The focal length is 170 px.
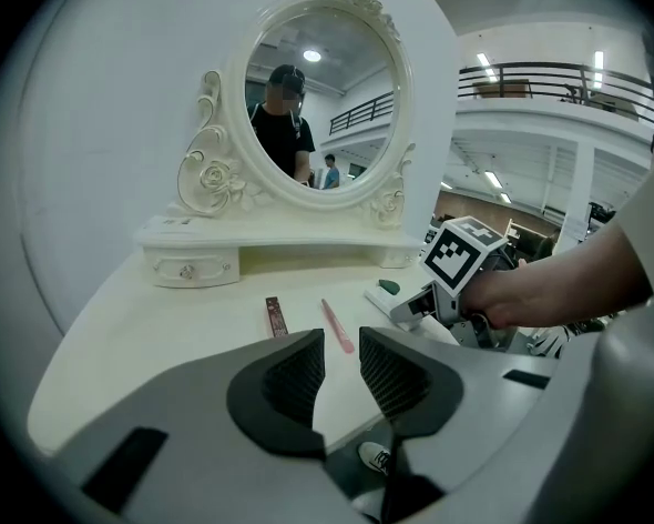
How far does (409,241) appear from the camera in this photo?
0.507 metres

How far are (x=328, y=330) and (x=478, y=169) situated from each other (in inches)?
197.17

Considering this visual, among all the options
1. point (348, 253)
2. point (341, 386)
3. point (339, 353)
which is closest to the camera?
point (341, 386)

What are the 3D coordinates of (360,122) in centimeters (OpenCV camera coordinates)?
(89.5, -384.2, 369.6)

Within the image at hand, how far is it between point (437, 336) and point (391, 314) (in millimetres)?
99

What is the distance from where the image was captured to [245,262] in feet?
1.255

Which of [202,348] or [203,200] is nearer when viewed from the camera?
[202,348]

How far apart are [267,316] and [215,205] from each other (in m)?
0.273

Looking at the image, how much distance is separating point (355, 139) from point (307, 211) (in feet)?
16.419

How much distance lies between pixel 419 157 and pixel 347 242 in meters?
0.475

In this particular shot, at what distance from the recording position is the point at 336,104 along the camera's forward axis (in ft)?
13.151

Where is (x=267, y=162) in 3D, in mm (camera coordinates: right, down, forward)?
(-134, -218, 326)

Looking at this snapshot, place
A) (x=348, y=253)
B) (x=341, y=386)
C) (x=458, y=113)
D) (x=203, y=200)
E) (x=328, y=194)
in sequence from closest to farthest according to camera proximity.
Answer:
(x=341, y=386)
(x=203, y=200)
(x=328, y=194)
(x=348, y=253)
(x=458, y=113)

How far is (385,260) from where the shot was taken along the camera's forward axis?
1.599ft

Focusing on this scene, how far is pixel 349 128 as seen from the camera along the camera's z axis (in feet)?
13.298

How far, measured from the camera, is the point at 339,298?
1.088ft

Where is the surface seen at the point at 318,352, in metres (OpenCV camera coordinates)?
(-0.005, 0.056, 0.097)

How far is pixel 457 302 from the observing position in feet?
0.501

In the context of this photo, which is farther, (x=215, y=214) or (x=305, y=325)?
(x=215, y=214)

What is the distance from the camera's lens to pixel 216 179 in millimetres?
292

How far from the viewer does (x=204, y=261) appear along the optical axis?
10.13 inches

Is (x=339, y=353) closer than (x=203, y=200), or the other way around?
(x=339, y=353)

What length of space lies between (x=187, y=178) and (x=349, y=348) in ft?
1.436
